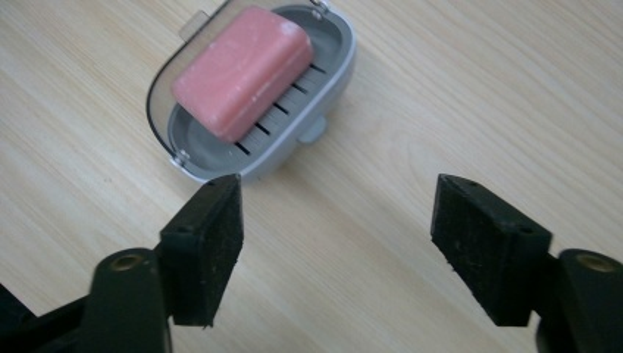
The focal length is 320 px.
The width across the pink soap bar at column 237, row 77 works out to 4.8 cm.
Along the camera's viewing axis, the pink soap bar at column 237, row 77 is 17.6 cm out.
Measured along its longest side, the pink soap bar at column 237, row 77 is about 7.6 cm.
